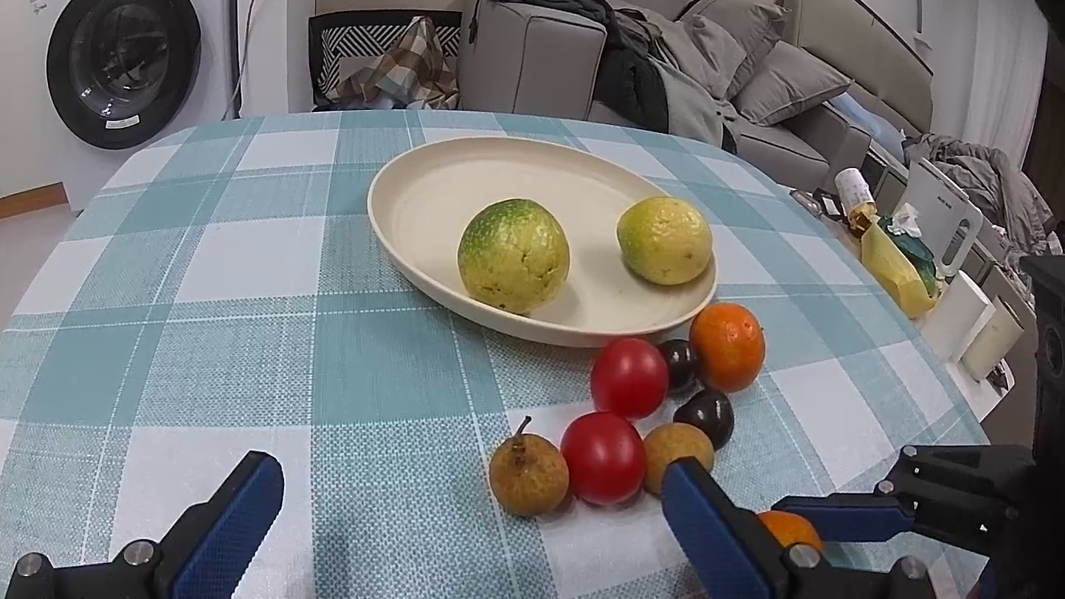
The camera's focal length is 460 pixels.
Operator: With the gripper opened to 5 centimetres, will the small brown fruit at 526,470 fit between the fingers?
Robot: Yep
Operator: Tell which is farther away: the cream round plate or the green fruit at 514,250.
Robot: cream round plate
